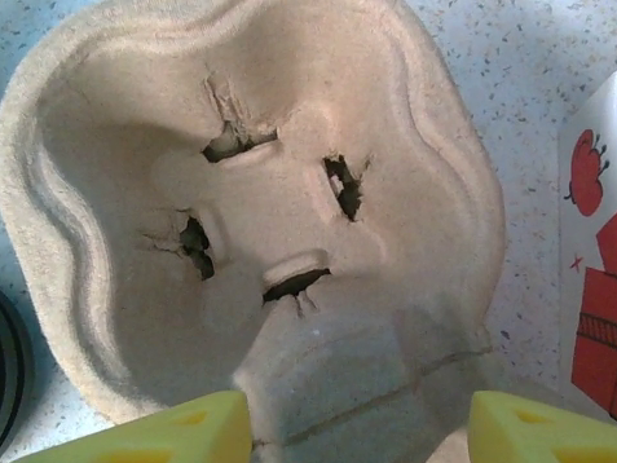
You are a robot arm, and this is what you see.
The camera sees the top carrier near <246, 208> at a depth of 15.7 cm.
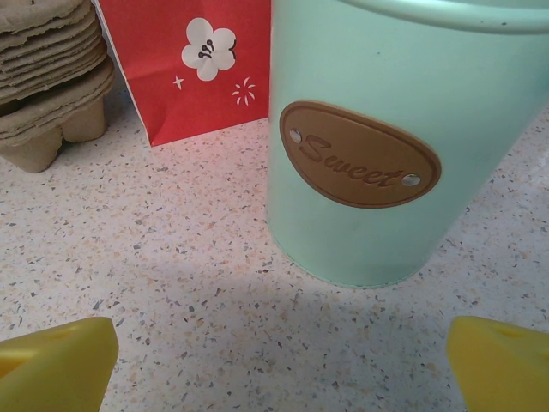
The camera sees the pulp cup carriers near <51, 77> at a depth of 17.4 cm.
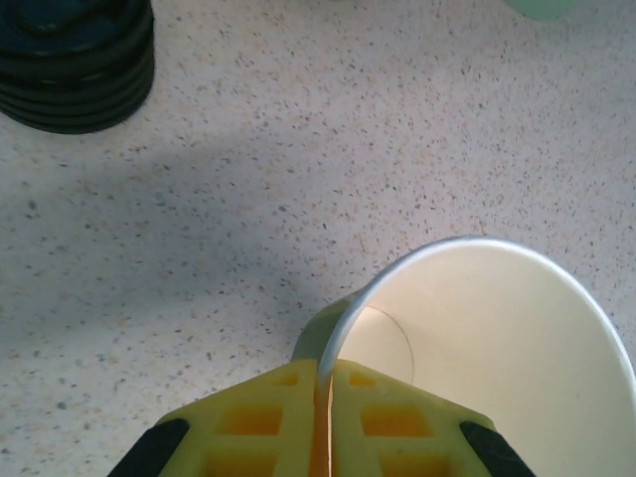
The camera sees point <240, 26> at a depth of 26.4 cm.
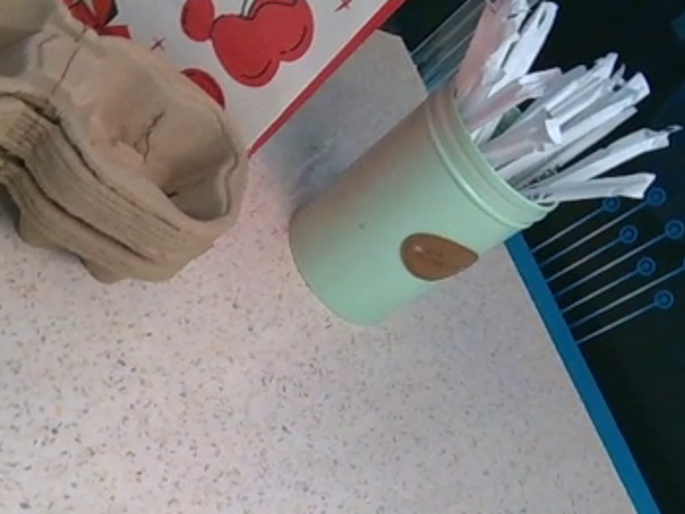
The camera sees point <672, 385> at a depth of 75.6 cm.
